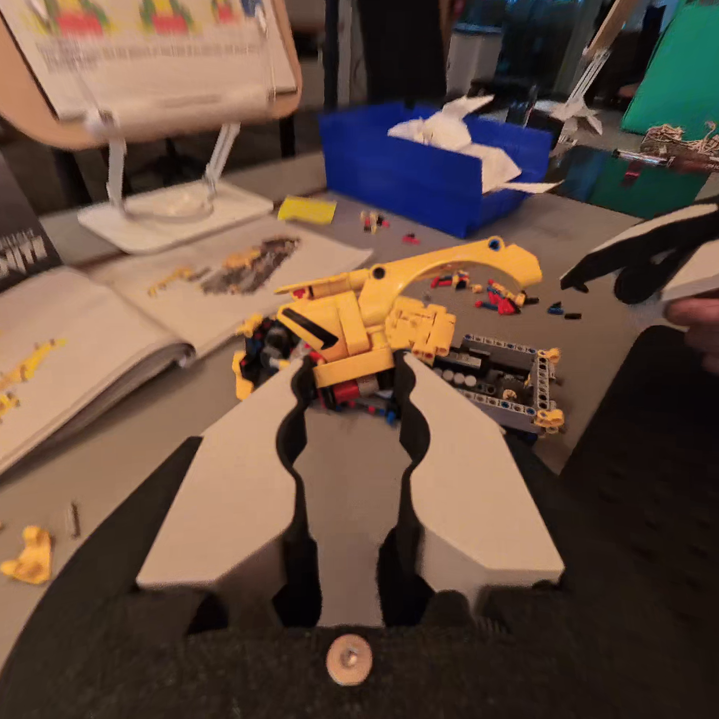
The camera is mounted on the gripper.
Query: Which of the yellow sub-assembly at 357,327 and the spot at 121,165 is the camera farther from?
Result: the spot at 121,165
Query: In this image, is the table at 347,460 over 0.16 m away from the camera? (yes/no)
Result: yes
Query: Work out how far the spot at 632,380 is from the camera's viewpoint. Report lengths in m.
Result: approximately 0.31 m
